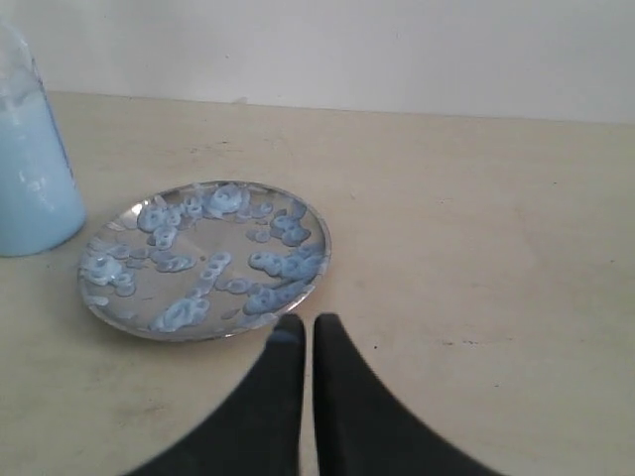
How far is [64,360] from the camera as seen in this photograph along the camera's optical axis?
1.044ft

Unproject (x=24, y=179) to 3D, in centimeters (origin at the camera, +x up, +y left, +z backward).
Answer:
(3.1, 22.3, -37.7)

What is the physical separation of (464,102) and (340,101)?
163 millimetres

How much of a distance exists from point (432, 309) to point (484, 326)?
0.037 m

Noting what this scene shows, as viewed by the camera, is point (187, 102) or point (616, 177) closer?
point (616, 177)

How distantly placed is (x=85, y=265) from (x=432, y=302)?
0.871ft

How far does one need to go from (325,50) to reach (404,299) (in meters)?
0.389

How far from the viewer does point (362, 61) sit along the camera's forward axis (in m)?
0.631

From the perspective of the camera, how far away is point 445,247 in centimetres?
41.6

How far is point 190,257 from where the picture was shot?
40.1 centimetres

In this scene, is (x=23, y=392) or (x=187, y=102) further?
(x=187, y=102)

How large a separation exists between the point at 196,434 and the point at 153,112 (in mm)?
659

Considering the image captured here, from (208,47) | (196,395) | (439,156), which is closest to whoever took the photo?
(196,395)

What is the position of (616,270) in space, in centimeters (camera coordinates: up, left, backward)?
(-3.9, -23.7, -39.0)

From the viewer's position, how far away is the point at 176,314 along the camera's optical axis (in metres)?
0.345

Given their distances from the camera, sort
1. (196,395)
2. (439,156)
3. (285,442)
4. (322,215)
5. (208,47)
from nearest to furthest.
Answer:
(285,442), (196,395), (322,215), (439,156), (208,47)

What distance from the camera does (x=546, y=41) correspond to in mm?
583

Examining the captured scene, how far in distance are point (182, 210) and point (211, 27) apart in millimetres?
303

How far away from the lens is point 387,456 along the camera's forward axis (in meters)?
0.063

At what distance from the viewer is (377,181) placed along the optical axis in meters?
0.509

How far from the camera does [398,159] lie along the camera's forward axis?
551 mm

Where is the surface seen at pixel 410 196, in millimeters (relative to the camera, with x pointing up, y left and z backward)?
(23, -93, -484)

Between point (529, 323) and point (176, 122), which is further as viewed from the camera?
point (176, 122)
